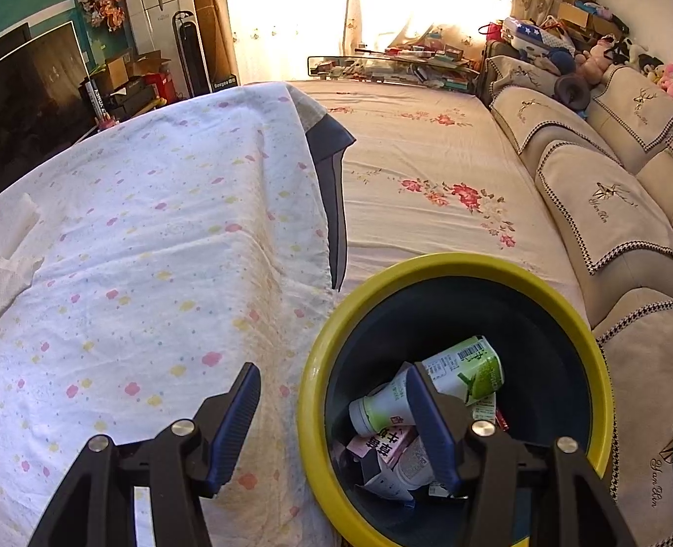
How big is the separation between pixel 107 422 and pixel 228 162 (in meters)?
0.207

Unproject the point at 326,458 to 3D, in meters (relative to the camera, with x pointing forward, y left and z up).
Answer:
(0.144, 0.005, -0.101)

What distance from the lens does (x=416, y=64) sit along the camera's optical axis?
1.792 m

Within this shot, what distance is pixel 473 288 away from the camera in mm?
227

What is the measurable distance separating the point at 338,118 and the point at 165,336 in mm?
1530

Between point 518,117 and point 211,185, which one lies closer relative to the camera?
point 211,185

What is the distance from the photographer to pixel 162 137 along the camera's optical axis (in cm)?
26.5

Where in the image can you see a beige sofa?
[621, 218]

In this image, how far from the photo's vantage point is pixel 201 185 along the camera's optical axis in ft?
0.697

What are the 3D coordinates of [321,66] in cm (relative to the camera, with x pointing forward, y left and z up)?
(196.5, 11.0, 162.5)

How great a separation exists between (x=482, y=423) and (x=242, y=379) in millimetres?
82

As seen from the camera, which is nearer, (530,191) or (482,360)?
(482,360)

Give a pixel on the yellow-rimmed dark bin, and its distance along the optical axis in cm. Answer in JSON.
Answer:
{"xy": [316, 435], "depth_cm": 14.8}

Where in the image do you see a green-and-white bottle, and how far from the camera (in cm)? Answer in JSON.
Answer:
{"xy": [448, 381], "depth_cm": 23.7}

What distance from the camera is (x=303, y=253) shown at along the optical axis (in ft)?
0.847

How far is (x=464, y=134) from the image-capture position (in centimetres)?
133.3

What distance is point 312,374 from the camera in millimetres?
169

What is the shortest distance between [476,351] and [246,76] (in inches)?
110.01

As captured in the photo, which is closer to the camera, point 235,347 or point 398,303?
point 235,347

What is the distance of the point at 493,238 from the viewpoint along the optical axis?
88.0 centimetres
